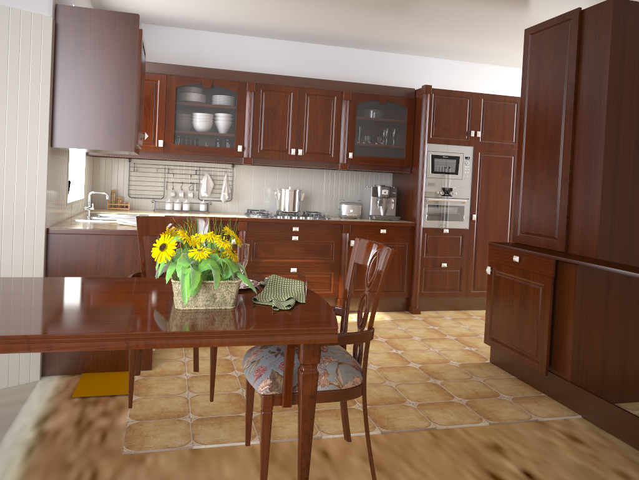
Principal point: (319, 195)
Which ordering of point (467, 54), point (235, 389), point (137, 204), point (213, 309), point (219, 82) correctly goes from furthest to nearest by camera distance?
point (467, 54) > point (137, 204) > point (219, 82) > point (235, 389) > point (213, 309)

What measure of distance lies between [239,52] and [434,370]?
3253 mm

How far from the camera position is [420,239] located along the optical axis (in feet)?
16.1

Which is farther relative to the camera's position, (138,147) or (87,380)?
(138,147)

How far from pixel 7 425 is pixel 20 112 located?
1.51 metres

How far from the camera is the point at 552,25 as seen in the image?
3358mm

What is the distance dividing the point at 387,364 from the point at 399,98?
2.48 meters

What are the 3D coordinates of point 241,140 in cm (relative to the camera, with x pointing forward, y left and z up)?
(465, 66, 46)

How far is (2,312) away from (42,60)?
1886mm

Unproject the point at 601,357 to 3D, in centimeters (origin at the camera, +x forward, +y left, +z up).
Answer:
(299, -153, -88)

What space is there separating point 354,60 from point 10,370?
3.86 meters

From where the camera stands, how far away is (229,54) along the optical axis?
199 inches

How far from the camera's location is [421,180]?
489 cm

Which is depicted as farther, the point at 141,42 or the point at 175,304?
the point at 141,42

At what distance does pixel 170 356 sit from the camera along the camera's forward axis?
11.3 ft

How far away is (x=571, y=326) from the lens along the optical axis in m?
2.95

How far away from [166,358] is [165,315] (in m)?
2.10

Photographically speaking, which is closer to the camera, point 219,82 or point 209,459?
point 209,459

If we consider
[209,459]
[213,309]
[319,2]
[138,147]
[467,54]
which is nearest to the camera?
[213,309]

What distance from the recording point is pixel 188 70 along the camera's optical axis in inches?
178

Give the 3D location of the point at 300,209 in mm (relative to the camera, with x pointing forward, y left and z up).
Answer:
(4934, 170, -118)

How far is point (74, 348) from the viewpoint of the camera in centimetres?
130

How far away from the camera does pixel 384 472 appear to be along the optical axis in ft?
7.23
